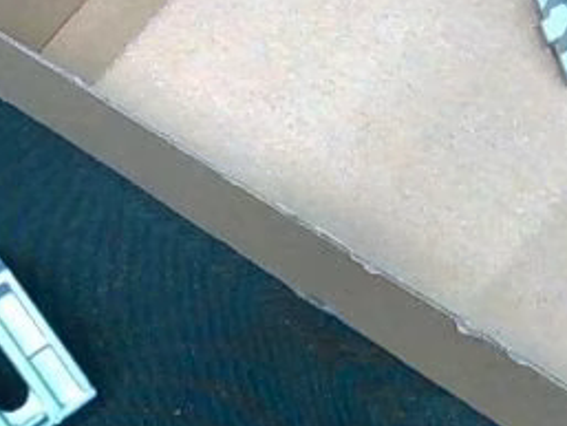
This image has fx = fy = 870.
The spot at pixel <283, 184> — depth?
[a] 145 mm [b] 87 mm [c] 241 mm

c

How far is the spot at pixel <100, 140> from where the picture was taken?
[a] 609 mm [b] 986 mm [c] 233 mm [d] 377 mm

c

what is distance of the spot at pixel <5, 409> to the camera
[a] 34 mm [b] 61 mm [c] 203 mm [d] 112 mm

c

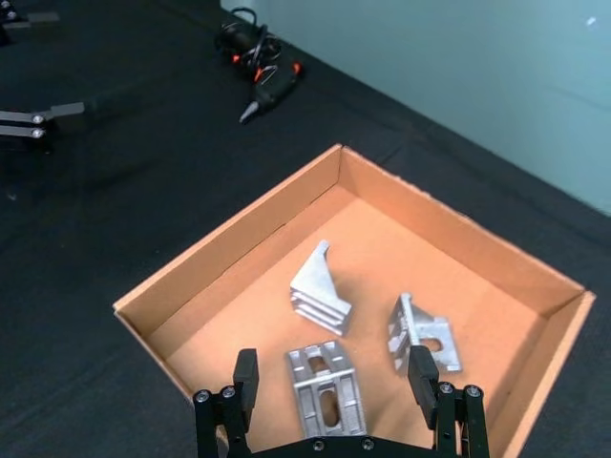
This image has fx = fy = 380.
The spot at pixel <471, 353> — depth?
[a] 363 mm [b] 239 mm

b

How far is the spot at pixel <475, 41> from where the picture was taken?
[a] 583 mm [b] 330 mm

a

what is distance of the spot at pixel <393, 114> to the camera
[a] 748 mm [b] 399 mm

b

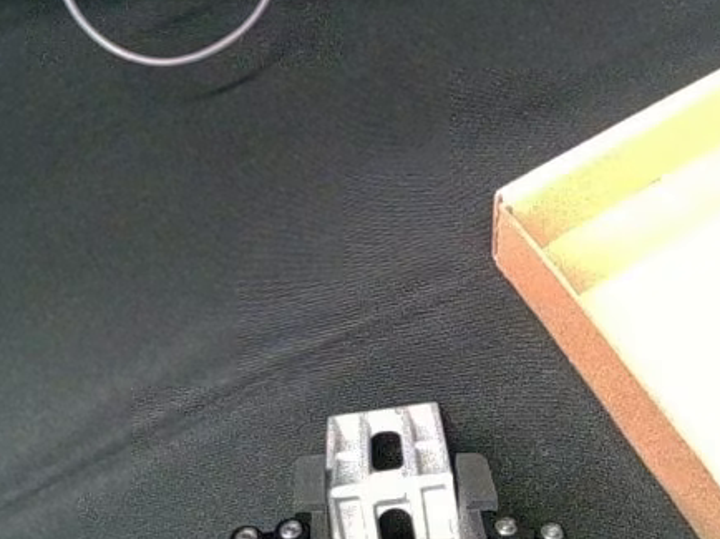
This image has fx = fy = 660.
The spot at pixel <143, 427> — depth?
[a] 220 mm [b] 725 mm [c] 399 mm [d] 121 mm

a

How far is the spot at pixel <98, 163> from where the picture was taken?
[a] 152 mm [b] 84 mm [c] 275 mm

c

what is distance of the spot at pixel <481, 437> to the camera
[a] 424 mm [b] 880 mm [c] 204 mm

c

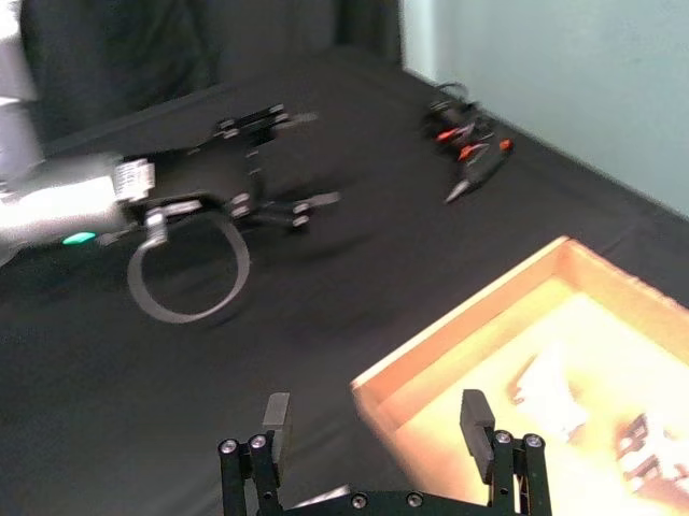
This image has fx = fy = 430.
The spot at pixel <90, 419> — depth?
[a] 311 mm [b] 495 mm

a

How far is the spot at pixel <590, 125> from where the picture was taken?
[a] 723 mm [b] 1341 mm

a

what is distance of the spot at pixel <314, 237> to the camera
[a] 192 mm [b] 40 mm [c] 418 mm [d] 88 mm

c

